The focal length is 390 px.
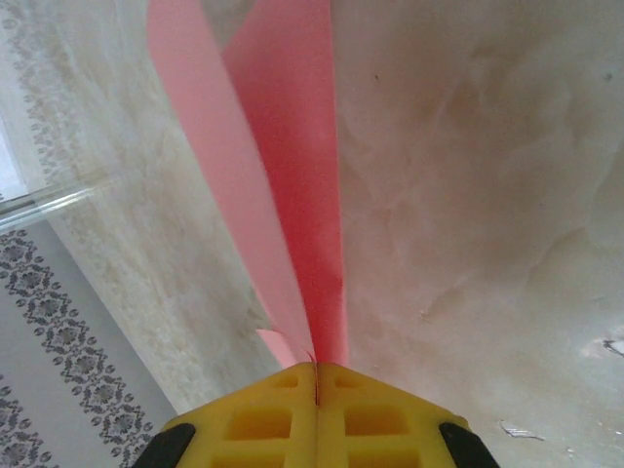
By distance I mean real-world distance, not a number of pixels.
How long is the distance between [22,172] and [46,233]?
0.145 metres

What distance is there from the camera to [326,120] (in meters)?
0.115

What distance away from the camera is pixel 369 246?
0.423 feet

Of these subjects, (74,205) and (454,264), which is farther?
(74,205)

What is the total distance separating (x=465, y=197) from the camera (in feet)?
0.316

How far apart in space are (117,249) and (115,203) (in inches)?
3.41

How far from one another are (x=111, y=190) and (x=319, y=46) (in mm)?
265

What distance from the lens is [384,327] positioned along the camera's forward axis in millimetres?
143

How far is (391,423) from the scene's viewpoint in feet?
0.230

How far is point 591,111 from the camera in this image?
0.232 feet

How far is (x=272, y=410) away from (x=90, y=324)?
72.9 centimetres

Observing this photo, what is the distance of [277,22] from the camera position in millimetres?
111

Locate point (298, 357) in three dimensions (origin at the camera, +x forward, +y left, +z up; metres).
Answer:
(0.200, 0.007, -0.062)

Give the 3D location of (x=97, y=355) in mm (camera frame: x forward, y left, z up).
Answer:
(661, 372, -204)

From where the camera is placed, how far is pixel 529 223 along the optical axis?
88 mm

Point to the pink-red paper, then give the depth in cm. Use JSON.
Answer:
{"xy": [292, 146], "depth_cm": 12.9}

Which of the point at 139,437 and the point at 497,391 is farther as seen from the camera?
the point at 139,437

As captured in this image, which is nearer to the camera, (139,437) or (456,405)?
(456,405)
